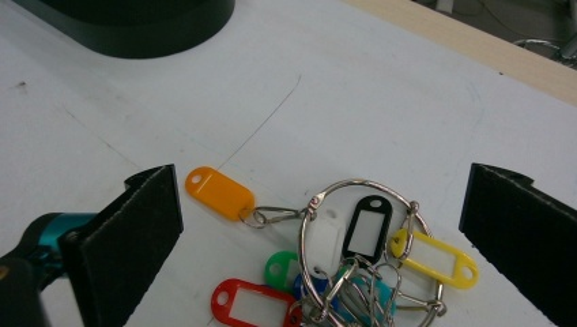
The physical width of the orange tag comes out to 2.0 centimetres.
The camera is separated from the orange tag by 18.4 centimetres.
